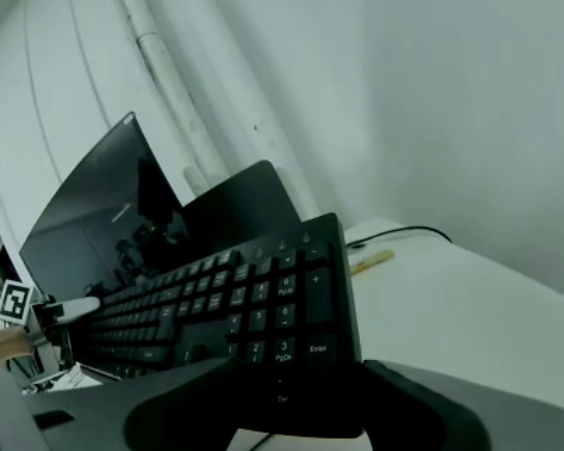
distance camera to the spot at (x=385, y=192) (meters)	0.486
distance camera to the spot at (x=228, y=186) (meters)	0.507
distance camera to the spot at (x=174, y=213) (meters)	0.408
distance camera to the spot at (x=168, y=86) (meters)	0.536
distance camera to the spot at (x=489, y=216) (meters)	0.222
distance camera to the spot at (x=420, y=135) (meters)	0.310
